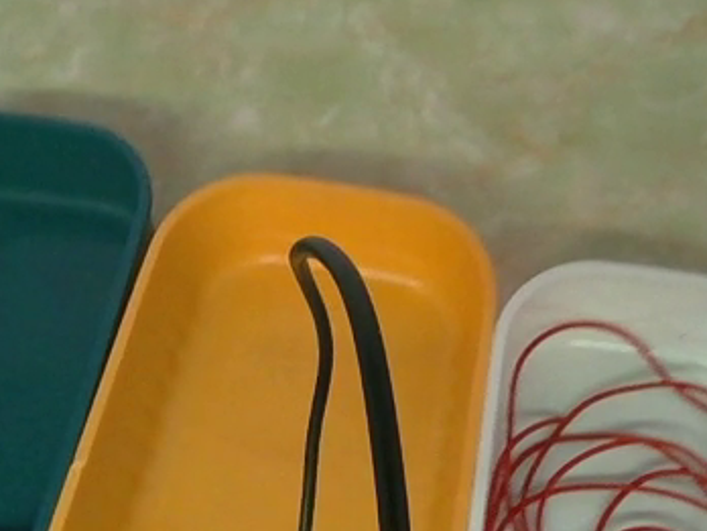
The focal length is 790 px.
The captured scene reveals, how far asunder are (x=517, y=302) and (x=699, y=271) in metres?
0.140

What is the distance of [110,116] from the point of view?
0.493 metres

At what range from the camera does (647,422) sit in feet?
1.281

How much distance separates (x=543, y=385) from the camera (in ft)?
1.314

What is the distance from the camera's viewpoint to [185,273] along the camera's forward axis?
40.3cm

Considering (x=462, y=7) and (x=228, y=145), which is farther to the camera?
(x=462, y=7)

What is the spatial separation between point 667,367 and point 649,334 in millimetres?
21

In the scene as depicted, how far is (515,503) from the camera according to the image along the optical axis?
1.237ft

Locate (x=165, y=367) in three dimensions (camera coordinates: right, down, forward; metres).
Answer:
(-0.093, 0.050, 0.395)

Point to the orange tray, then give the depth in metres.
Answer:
(226, 373), 0.412 metres

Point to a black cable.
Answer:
(382, 416)

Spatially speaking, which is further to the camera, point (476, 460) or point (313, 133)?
point (313, 133)

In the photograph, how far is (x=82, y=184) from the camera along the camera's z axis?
442mm

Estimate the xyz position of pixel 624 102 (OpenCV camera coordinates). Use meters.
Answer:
(0.168, -0.101, 0.485)

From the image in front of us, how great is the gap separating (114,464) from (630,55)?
39.0 cm

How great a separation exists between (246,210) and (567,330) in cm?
17.5

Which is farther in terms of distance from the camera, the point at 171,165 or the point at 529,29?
the point at 529,29

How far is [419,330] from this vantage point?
0.415 meters

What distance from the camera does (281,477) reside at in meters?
0.387
